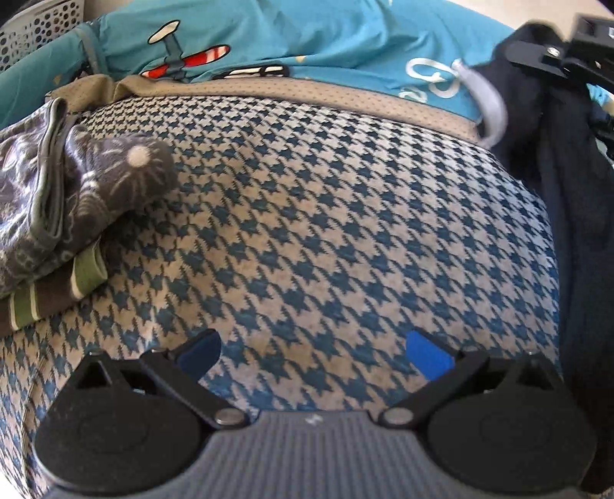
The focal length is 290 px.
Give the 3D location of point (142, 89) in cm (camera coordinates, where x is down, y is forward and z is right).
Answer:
(-27.2, 32.4, -26.6)

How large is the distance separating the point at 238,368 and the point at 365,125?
270mm

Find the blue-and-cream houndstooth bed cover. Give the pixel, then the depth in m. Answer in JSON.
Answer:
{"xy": [326, 215], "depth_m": 0.214}

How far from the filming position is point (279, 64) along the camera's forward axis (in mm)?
295

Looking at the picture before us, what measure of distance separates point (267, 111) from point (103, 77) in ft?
1.070

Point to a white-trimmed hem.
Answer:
[491, 111]

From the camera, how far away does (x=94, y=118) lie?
0.297m

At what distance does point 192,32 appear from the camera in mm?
285

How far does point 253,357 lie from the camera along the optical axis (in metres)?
0.154

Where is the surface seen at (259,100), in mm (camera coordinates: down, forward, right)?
(-203, 309, -67)

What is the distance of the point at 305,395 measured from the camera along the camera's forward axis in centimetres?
14.5

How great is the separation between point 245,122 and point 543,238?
1.084 feet

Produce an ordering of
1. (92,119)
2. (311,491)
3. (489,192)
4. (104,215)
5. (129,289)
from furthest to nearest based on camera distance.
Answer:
1. (92,119)
2. (489,192)
3. (129,289)
4. (104,215)
5. (311,491)

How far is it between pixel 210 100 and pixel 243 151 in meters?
0.143

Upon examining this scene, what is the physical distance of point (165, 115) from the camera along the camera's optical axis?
285mm

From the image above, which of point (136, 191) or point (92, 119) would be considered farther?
point (92, 119)

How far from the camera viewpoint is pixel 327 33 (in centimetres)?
27.0

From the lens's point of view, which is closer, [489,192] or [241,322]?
[241,322]

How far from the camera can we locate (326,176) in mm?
236
